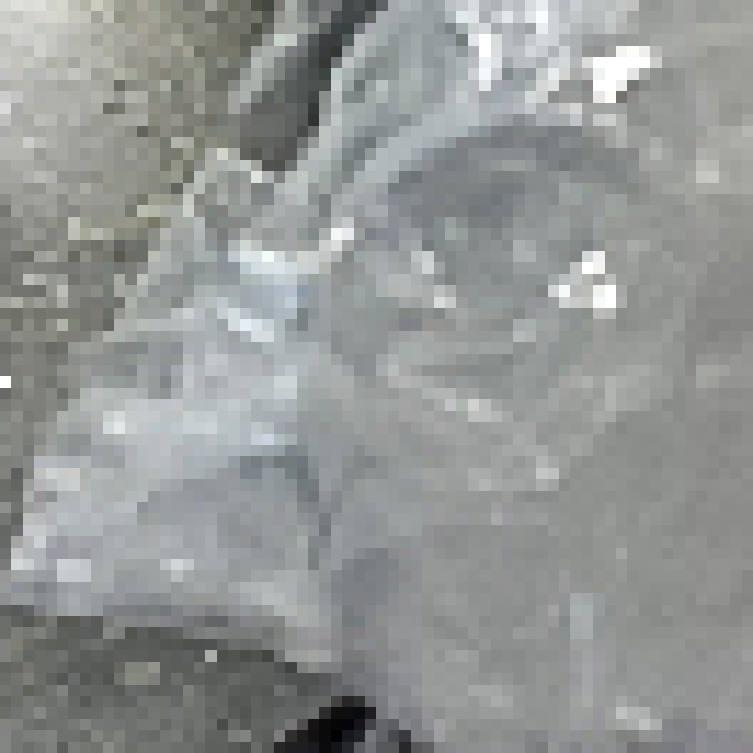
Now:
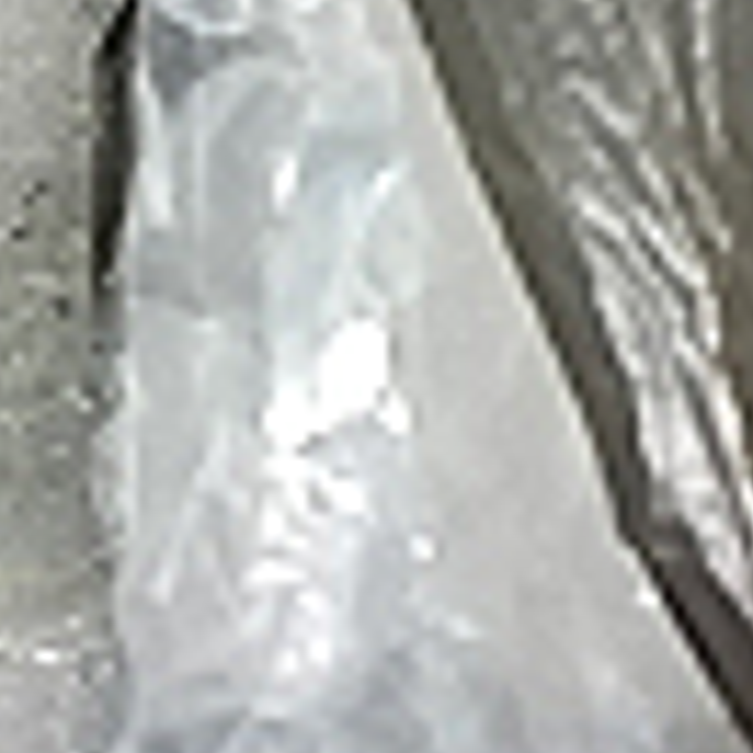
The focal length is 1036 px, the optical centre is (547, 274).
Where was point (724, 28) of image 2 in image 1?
out of view
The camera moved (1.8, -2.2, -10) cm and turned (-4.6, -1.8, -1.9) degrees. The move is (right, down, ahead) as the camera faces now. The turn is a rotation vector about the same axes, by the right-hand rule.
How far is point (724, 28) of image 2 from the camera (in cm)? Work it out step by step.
Same point in image 1: out of view, so can't triangulate
Depth by eye ≈ 13.2 cm
